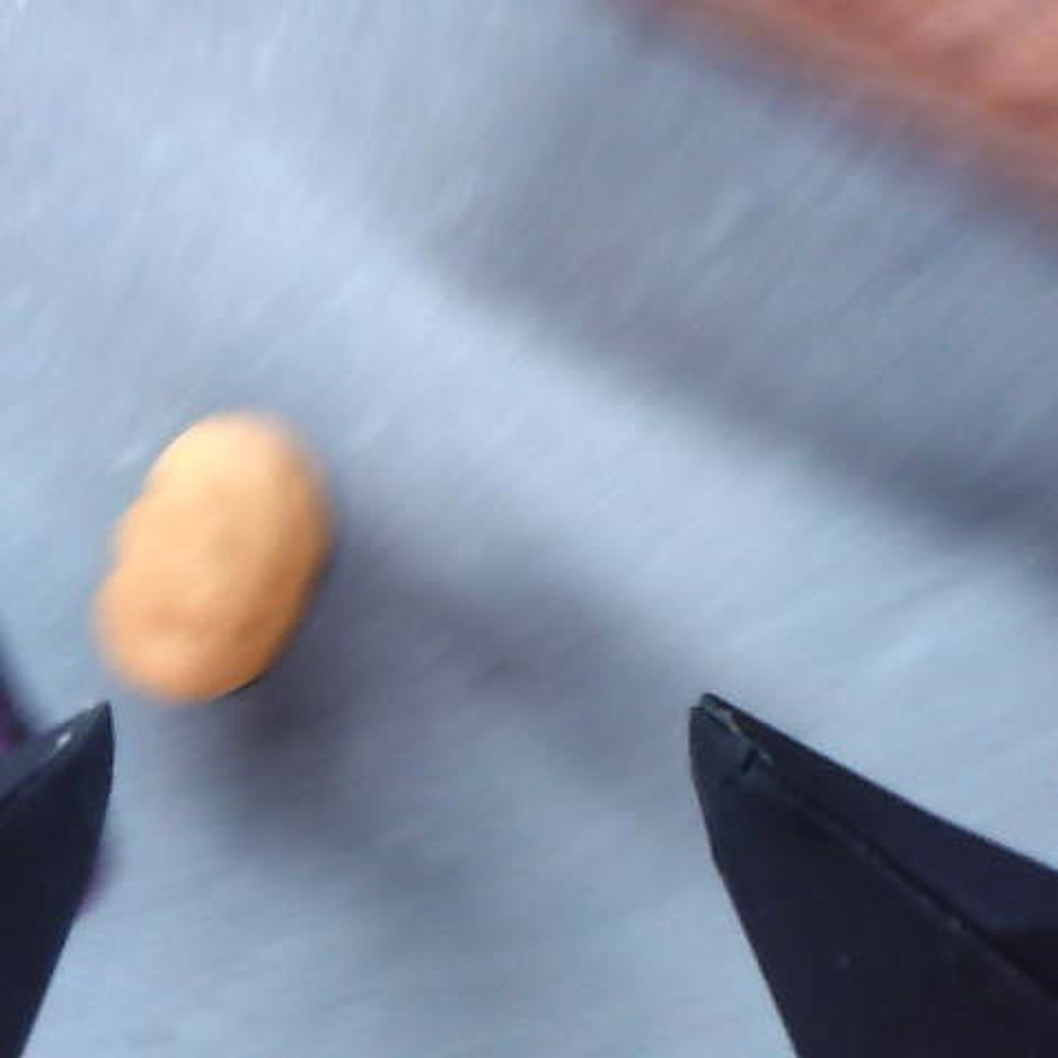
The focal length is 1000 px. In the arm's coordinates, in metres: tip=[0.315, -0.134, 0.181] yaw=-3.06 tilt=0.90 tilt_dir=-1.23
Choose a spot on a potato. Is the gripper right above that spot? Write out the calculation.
Potato: at (223, 538)
Where the gripper would land: (603, 914)
Offset right in the image ≈ -0.095 m
Offset up in the image ≈ 0.104 m
Image right, in the arm's axes = (cos(yaw), sin(yaw)) = (cos(-3.06), sin(-3.06)) = (-0.997, -0.082)
Image up, in the arm's axes = (-sin(yaw), cos(yaw)) = (0.082, -0.997)
Move = offset right * image right + offset up * image up = -0.095 * (-0.997, -0.082) + 0.104 * (0.082, -0.997) = (0.103, -0.096) m
Goal = tip + move = (0.315, -0.134) + (0.103, -0.096) = (0.418, -0.230) m
Length of the move = sqrt(0.103^2 + (-0.096)^2) = 0.141 m
Lined up (within 0.02 m)? 0.141 >= 0.02, so no
